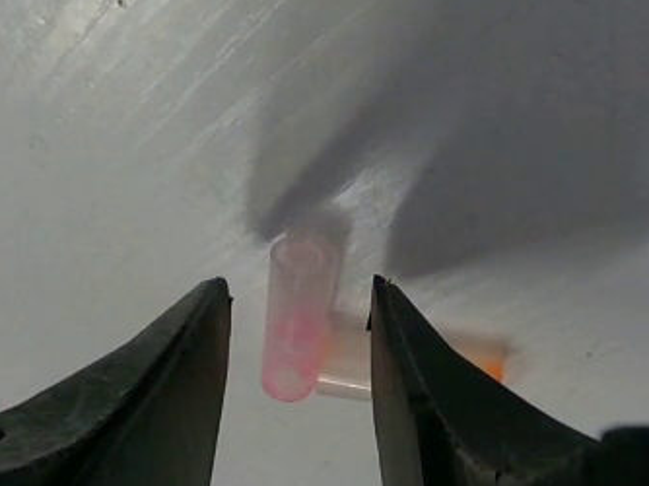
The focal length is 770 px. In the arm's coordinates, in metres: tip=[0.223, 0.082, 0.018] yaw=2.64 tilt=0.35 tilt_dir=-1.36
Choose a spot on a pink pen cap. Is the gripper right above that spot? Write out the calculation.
Pink pen cap: pixel (298, 294)
Going straight down, the gripper lands at: (311, 267)
Error right in the picture: about -0.002 m
Error up in the picture: about -0.006 m
Picture right, in the arm's axes = (cos(yaw), sin(yaw)) = (cos(2.64), sin(2.64)) = (-0.877, 0.481)
Picture up, in the arm's axes = (-sin(yaw), cos(yaw)) = (-0.481, -0.877)
Move = error right * picture right + error up * picture up = -0.002 * (-0.877, 0.481) + (-0.006) * (-0.481, -0.877) = (0.005, 0.004) m
Target = tip + move = (0.223, 0.082) + (0.005, 0.004) = (0.228, 0.086) m
Length of the move = sqrt(0.005^2 + 0.004^2) = 0.006 m
Lined up (within 0.02 m)? 0.006 < 0.02, so yes
